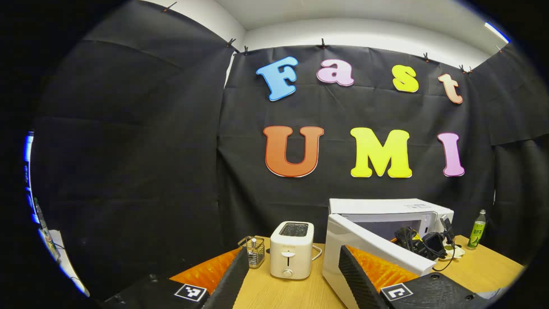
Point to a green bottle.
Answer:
[476,229]

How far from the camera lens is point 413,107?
0.725 m

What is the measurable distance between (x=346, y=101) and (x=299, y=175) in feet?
1.632

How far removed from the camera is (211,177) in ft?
2.798

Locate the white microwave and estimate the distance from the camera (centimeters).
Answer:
(390, 209), 43.5 centimeters

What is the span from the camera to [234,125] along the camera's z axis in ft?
3.062

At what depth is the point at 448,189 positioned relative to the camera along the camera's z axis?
57.6cm

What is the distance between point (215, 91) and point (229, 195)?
24.99 inches

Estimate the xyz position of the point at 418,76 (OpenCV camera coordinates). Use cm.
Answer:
(83.2, -58.3, 72.4)

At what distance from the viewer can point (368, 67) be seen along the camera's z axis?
828 millimetres

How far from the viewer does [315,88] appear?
0.895m

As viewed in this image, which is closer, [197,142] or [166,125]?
[166,125]

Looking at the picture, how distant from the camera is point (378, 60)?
813mm

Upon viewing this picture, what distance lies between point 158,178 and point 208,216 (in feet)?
1.112

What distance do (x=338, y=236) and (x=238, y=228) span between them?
0.666 metres

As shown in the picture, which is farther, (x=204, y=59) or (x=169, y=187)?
(x=204, y=59)

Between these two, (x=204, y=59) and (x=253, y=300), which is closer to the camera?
(x=253, y=300)

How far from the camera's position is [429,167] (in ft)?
2.089

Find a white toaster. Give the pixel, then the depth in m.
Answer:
(293, 248), 0.406 m

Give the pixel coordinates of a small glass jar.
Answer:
(255, 249)

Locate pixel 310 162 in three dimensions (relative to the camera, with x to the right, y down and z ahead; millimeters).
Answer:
(173, 41, 838)
